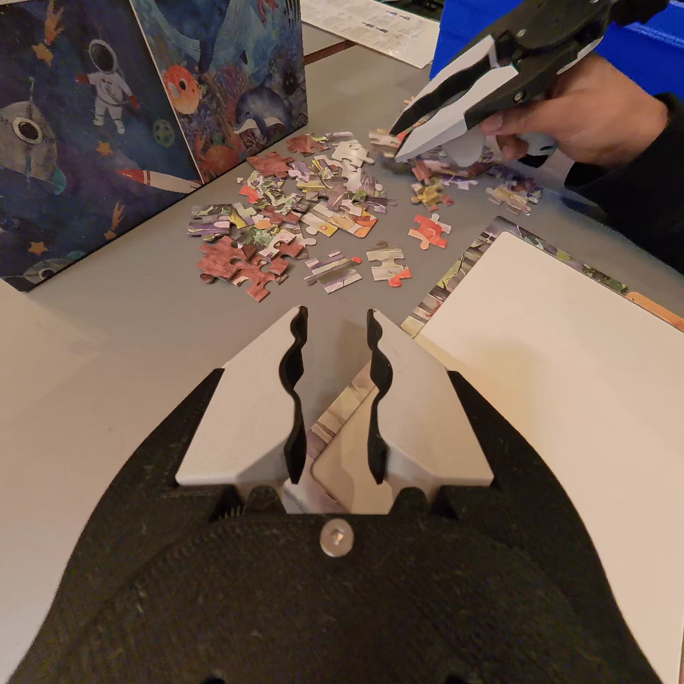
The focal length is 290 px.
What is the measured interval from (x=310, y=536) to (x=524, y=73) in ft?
1.011

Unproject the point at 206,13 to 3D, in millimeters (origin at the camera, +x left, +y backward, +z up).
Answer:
(92, -194, 223)

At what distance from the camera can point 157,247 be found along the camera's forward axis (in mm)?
213

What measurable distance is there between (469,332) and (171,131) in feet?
0.860

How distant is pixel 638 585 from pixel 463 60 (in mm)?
384

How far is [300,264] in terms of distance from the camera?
222mm

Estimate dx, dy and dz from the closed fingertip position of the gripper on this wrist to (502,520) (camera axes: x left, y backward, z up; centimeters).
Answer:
(-3.2, 9.6, -5.0)

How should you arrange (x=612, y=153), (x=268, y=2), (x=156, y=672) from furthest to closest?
(x=612, y=153) > (x=268, y=2) > (x=156, y=672)

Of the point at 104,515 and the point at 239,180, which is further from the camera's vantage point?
the point at 239,180

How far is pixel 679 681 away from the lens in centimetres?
13.0

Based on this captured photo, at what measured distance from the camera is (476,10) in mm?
332

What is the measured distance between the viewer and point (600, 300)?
9.45 inches

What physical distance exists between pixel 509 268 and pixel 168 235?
10.95 inches

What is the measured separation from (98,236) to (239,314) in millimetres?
115

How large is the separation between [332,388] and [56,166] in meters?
0.208

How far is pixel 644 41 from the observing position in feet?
0.902

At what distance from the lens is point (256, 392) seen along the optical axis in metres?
0.086

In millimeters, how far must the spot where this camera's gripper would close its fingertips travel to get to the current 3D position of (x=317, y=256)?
95

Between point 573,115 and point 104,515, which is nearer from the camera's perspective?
point 104,515

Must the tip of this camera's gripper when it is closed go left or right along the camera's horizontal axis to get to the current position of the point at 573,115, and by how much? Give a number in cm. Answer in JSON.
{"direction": "right", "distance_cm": 18.4}

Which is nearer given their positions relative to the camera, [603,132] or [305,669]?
[305,669]

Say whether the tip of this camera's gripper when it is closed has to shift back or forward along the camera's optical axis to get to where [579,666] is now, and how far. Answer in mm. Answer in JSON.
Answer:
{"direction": "back", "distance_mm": 115}

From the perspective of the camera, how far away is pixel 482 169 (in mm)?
313

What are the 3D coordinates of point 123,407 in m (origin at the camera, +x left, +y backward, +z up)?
(0.120, -0.158, -0.036)

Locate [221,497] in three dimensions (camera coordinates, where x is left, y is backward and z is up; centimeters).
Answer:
(2.5, -6.0, -3.2)

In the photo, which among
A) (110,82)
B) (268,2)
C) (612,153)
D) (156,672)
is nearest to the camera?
(156,672)

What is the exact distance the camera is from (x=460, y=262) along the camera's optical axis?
9.58 inches
